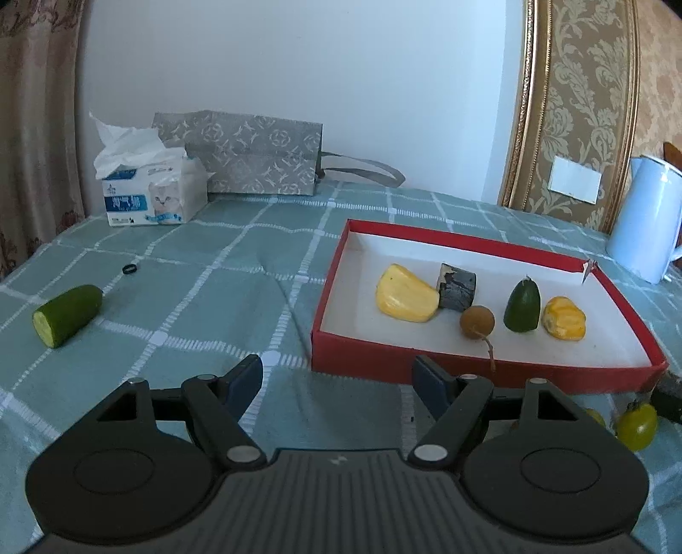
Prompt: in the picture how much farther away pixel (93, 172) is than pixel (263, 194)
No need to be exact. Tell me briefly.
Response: Around 0.28 m, I think.

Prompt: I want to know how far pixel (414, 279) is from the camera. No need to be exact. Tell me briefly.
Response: About 0.25 m from the camera.

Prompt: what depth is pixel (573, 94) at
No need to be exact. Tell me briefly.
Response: It's about 0.51 m away.

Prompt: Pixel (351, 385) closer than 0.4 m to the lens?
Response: yes

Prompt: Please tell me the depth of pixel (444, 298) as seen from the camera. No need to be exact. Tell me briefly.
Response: About 0.25 m.

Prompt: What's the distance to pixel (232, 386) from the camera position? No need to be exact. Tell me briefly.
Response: Estimated at 0.10 m.

